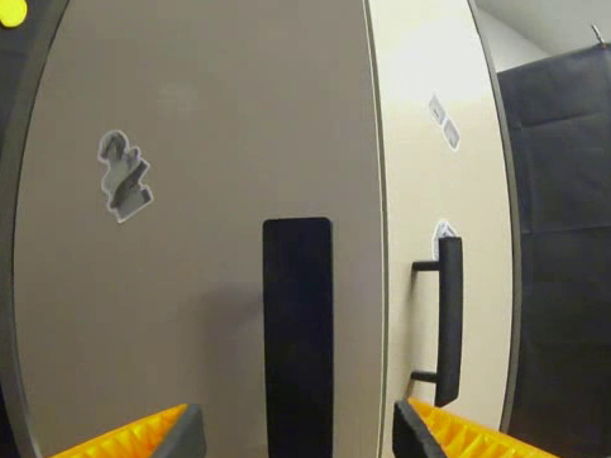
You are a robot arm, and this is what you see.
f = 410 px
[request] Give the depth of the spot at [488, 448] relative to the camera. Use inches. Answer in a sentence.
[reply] That's 3.8 inches.
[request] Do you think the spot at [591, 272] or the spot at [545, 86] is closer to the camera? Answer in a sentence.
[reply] It's the spot at [591, 272].
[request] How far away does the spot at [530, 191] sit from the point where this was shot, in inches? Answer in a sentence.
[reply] Its depth is about 48.5 inches.
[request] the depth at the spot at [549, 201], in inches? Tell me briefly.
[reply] Looks like 45.9 inches.
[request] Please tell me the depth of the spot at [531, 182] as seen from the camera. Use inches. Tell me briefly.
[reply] Roughly 48.5 inches.
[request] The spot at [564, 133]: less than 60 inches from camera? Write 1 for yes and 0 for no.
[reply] 1
